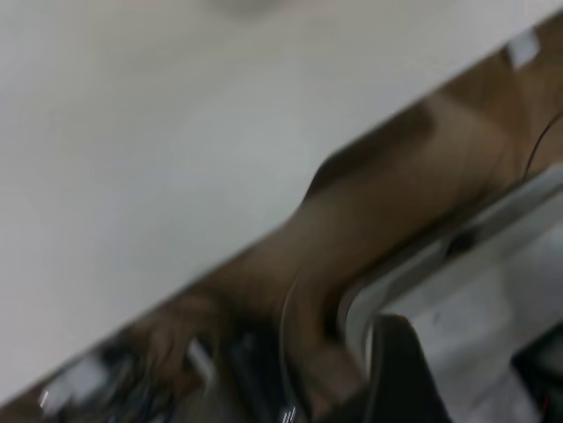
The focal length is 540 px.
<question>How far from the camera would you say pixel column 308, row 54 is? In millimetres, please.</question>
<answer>Roughly 427 millimetres.</answer>
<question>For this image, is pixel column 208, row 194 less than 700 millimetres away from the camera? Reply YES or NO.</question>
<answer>YES</answer>
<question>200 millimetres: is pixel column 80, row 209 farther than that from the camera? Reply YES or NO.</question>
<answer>YES</answer>
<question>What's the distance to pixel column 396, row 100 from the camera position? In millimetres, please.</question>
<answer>Depth: 429 millimetres.</answer>
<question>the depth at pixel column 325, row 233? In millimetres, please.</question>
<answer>Maybe 1020 millimetres.</answer>
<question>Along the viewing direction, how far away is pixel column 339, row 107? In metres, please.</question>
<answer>Somewhere near 0.427 metres.</answer>
